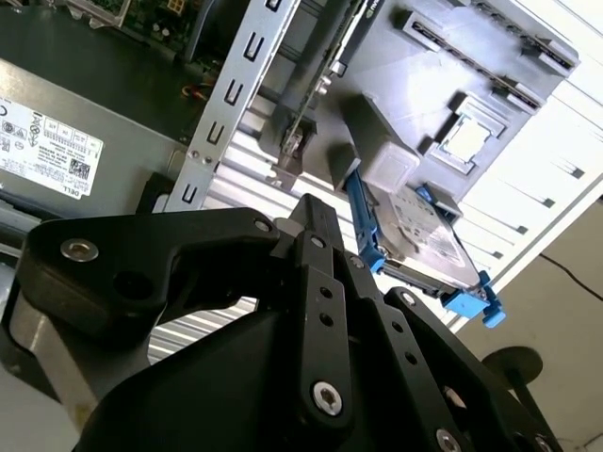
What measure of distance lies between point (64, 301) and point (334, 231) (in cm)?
9.3

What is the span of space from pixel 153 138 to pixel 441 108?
260 mm

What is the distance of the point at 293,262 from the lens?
0.109m

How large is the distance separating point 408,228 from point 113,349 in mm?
254

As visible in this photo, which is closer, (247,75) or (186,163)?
(247,75)

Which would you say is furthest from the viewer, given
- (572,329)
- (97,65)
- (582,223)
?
(572,329)

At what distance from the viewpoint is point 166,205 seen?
0.666ft

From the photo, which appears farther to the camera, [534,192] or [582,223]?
[582,223]

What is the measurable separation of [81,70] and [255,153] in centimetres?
17.9

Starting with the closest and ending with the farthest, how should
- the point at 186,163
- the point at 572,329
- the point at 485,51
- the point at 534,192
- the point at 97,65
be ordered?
the point at 186,163
the point at 97,65
the point at 485,51
the point at 534,192
the point at 572,329

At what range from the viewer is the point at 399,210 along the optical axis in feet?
1.018

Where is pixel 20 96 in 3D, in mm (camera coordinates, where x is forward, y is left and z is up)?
(186, 142, 65)

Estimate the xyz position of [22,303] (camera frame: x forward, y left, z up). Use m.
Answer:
(0.068, 0.051, -0.014)

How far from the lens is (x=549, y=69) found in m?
0.320

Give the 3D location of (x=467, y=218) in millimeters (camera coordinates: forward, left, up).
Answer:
(413, -186, 7)

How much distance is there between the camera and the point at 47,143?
0.199 metres

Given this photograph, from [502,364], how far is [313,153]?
195.4 centimetres

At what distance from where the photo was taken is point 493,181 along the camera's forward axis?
15.28 inches

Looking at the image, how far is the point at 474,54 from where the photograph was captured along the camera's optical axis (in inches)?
12.45

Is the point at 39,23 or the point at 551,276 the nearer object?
the point at 39,23

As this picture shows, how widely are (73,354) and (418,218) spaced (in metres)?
0.292

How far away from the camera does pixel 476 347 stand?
1792mm

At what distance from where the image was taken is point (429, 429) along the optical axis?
0.064 m
